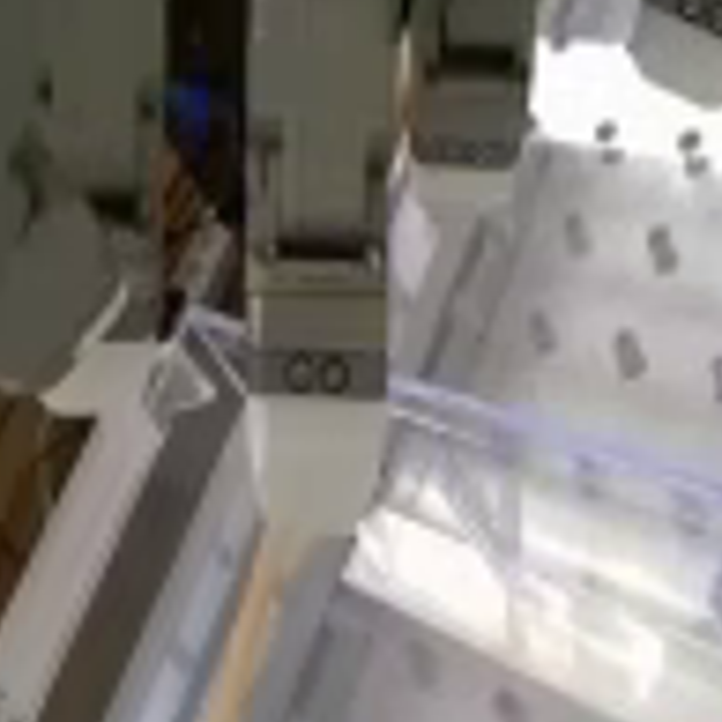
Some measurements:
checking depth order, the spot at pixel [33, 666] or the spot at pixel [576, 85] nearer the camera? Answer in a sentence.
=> In the depth comparison of the spot at pixel [33, 666] and the spot at pixel [576, 85], the closer one is the spot at pixel [33, 666].
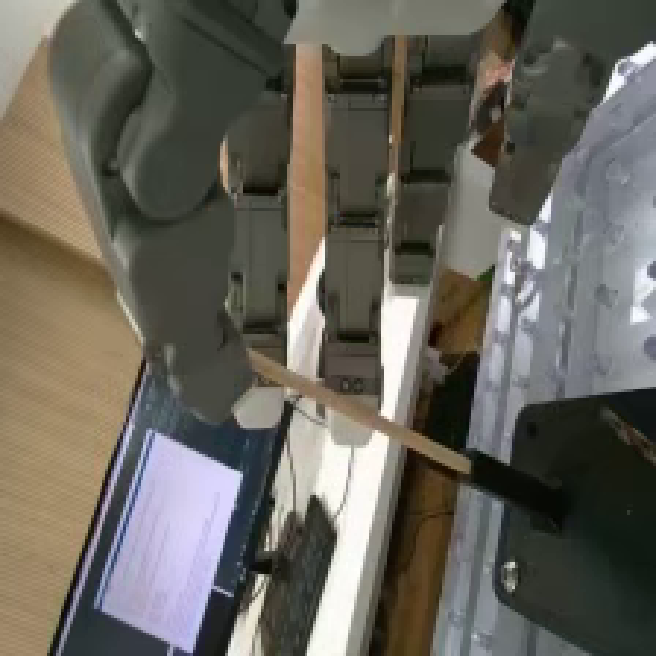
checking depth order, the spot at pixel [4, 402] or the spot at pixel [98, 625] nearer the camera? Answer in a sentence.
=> In the depth comparison of the spot at pixel [4, 402] and the spot at pixel [98, 625], the closer one is the spot at pixel [98, 625].
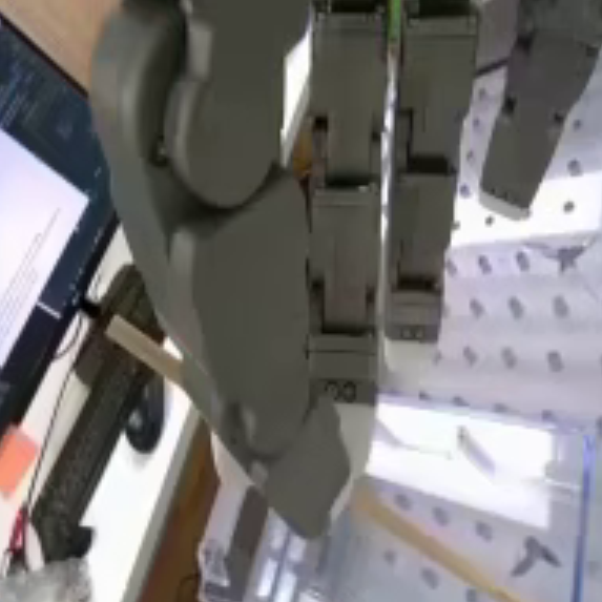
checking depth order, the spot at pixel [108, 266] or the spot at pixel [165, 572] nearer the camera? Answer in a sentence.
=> In the depth comparison of the spot at pixel [108, 266] and the spot at pixel [165, 572], the closer one is the spot at pixel [108, 266].
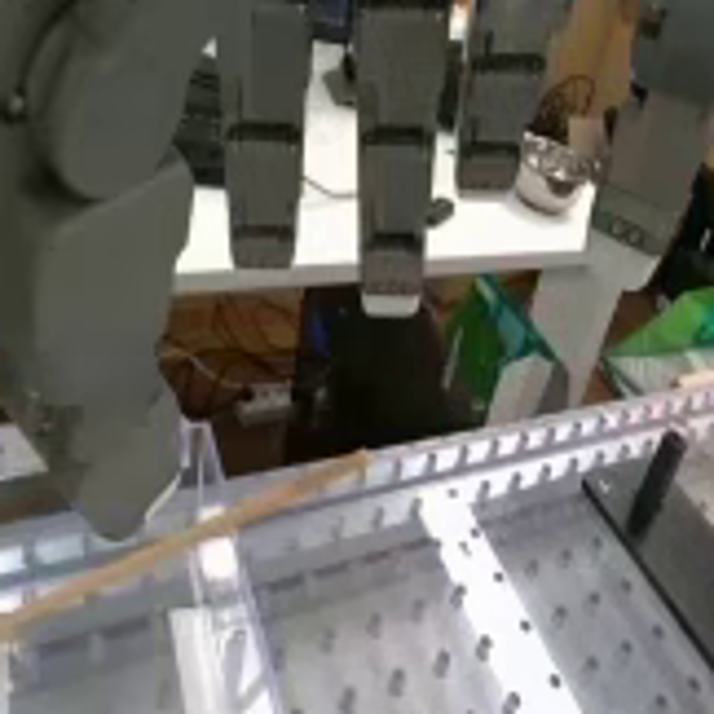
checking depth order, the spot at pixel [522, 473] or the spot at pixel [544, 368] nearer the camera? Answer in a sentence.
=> In the depth comparison of the spot at pixel [522, 473] and the spot at pixel [544, 368], the closer one is the spot at pixel [522, 473].
